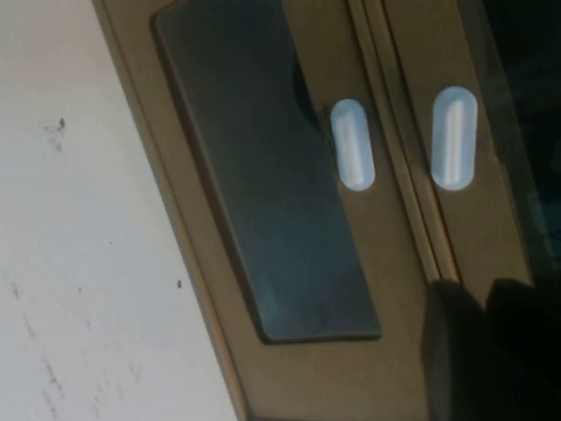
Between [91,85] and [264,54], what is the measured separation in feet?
0.338

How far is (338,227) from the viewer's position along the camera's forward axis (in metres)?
0.242

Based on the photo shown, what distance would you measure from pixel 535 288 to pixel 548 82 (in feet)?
0.247

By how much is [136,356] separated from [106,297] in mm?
34

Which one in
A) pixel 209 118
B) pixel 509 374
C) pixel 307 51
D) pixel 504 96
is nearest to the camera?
pixel 509 374

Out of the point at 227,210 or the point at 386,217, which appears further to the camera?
the point at 227,210

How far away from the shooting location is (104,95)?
0.288 m

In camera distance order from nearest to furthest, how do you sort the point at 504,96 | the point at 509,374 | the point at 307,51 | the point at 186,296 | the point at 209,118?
the point at 509,374 → the point at 504,96 → the point at 307,51 → the point at 209,118 → the point at 186,296

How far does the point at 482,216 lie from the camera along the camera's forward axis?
8.02 inches

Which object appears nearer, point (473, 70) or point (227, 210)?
point (473, 70)

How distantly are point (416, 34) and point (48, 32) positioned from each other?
0.594 ft

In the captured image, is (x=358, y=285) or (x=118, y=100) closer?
(x=358, y=285)

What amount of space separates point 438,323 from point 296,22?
0.154 meters

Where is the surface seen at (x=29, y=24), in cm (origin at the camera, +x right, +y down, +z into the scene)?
(-11.8, -9.3, 25.8)

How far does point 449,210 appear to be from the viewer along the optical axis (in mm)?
210

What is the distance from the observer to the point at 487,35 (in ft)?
0.614

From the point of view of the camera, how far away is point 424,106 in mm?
201

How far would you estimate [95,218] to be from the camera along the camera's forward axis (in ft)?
0.879

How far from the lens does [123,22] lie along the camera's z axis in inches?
10.56

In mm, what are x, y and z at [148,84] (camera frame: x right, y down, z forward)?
(-64, -68, 274)

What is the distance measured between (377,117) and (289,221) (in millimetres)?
70

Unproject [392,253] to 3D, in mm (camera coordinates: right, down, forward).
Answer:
(52, 16, 230)

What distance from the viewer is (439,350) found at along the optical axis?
0.108m
